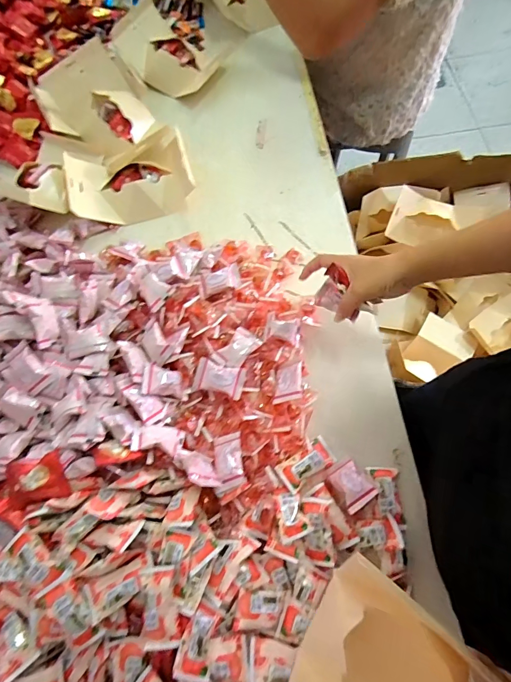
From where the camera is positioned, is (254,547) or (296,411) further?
(296,411)

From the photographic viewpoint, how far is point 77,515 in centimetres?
43.2

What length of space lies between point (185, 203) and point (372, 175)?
52.5 cm

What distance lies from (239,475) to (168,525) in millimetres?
95

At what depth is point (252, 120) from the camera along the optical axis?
692mm

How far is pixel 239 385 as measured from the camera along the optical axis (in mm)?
495

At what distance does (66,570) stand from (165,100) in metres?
0.78

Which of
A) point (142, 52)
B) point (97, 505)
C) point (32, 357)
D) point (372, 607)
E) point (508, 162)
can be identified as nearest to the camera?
point (372, 607)

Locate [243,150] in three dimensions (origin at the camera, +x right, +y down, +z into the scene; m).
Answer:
(-0.022, -0.343, 0.674)

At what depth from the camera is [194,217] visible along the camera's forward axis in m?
0.62

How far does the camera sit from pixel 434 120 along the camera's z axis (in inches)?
62.20

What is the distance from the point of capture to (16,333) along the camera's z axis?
480 millimetres

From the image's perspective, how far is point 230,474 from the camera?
443 mm

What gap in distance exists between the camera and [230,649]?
0.39m

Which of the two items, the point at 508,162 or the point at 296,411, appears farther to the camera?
the point at 508,162

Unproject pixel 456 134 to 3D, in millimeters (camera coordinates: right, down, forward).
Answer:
(860, -883, 1598)

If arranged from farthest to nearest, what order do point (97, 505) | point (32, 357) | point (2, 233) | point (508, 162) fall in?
1. point (508, 162)
2. point (2, 233)
3. point (32, 357)
4. point (97, 505)

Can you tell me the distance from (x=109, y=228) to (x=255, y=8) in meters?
0.57

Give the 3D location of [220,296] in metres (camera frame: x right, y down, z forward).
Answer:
(-0.053, -0.067, 0.567)

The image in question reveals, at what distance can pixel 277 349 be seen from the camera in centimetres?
53.0

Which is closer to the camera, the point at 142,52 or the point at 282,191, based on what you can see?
the point at 282,191

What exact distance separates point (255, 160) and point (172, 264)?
0.27 m

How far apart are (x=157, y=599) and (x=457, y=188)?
109.1 cm
